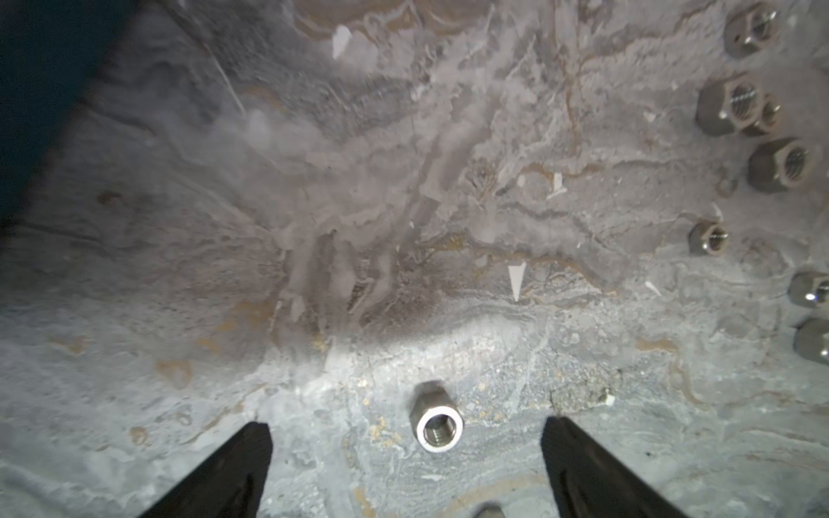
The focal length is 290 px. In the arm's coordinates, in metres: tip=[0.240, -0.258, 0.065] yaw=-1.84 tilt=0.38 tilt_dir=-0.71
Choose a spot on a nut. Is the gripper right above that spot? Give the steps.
Nut: at (729, 98)
Going straight down, the gripper lands at: (389, 359)
Offset right in the image ≈ 0.175 m
Offset up in the image ≈ 0.122 m
Image right, in the arm's axes = (cos(yaw), sin(yaw)) = (cos(-1.84), sin(-1.84)) = (-0.266, -0.964)
Image up, in the arm's axes = (-sin(yaw), cos(yaw)) = (0.964, -0.266)
Move = offset right × image right + offset up × image up = 0.175 × (-0.266, -0.964) + 0.122 × (0.964, -0.266) = (0.071, -0.201) m
New position = tip + move = (0.240, -0.258) + (0.071, -0.201) = (0.311, -0.459) m
Length of the move = √(0.071² + (-0.201)²) = 0.213 m
Lined up (within 0.02 m)? 0.213 ≥ 0.02, so no
